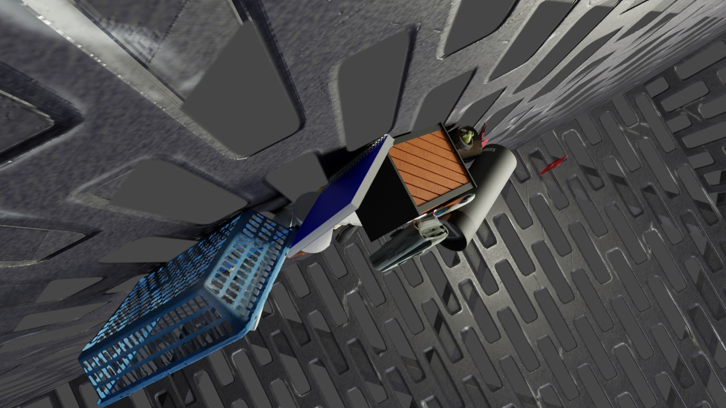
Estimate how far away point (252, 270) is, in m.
0.954
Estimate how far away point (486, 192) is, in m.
1.030
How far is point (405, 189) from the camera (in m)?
0.891
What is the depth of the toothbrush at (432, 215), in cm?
98.4
